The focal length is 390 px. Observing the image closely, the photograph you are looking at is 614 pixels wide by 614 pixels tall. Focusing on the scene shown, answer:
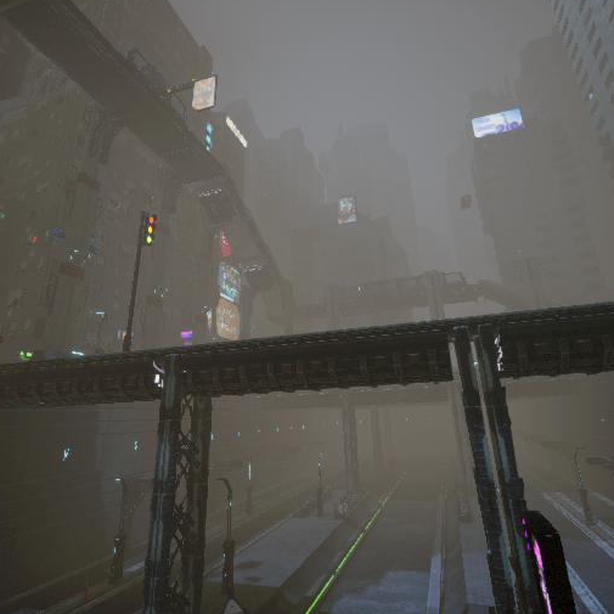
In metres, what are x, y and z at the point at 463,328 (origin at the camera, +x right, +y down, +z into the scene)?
(6.19, 0.80, 15.22)

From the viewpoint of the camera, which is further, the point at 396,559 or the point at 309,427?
the point at 309,427

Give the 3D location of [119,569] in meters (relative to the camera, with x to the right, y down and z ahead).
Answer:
(-11.25, 15.70, 25.28)

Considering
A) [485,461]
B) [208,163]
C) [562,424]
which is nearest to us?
[485,461]

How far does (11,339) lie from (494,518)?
4061 centimetres

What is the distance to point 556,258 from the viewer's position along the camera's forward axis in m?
69.7

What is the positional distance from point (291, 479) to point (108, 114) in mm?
54535

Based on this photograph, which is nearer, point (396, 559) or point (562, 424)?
point (396, 559)

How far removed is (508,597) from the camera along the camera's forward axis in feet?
42.5

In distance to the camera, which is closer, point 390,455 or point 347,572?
point 347,572

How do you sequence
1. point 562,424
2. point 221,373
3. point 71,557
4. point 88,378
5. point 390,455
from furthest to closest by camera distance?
1. point 390,455
2. point 562,424
3. point 71,557
4. point 88,378
5. point 221,373

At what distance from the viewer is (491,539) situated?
1348 centimetres

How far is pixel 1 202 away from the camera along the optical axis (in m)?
40.1

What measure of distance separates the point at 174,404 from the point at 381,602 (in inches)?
657

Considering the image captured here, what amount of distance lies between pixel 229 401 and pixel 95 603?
26631 millimetres

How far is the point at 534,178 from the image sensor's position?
73852 millimetres

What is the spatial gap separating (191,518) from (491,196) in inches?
3131

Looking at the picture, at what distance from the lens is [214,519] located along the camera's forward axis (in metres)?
39.6

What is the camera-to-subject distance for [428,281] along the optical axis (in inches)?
2405

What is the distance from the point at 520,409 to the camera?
79211 millimetres

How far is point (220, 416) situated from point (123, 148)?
36.7 metres

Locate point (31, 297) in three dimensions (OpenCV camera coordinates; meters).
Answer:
(-25.75, -1.09, 37.27)

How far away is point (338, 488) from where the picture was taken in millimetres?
53330
